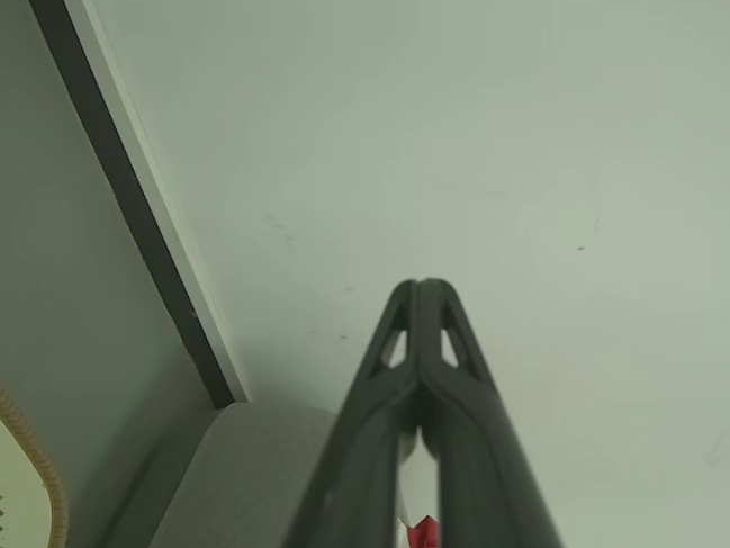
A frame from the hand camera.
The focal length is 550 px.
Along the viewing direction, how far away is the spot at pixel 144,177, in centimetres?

68 centimetres

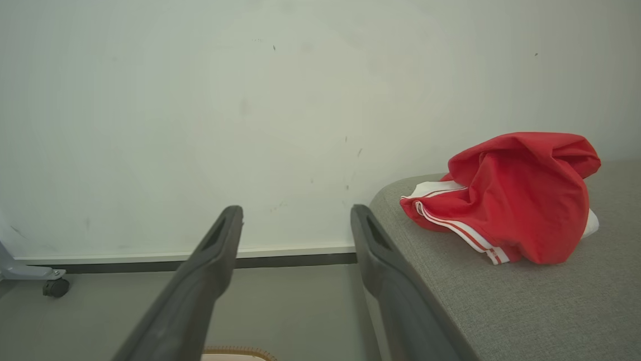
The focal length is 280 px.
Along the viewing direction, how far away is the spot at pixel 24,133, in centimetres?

63 centimetres

